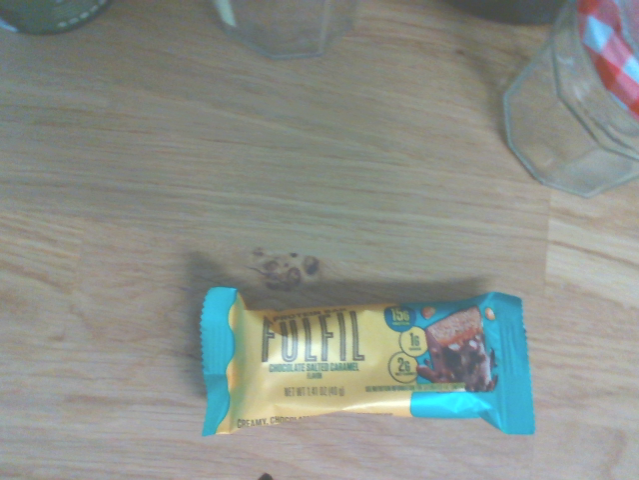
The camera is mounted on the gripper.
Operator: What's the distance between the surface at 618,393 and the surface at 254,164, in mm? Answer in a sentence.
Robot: The Euclidean distance from the surface at 618,393 to the surface at 254,164 measures 188 mm.
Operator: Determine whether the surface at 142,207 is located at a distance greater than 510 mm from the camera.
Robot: nope
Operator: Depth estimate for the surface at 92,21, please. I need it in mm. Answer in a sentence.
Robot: The picture puts the surface at 92,21 at a depth of 271 mm.
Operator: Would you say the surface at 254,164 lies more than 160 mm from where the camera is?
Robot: yep
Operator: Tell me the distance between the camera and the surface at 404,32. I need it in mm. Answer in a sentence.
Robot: In this image, the depth of the surface at 404,32 is roughly 287 mm.
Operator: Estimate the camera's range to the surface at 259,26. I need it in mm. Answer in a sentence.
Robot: From where the picture was taken, the surface at 259,26 is about 258 mm away.
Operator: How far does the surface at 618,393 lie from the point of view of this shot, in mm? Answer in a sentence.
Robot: The range from the camera to the surface at 618,393 is 266 mm.
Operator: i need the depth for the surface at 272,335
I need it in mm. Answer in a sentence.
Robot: The depth of the surface at 272,335 is 231 mm.
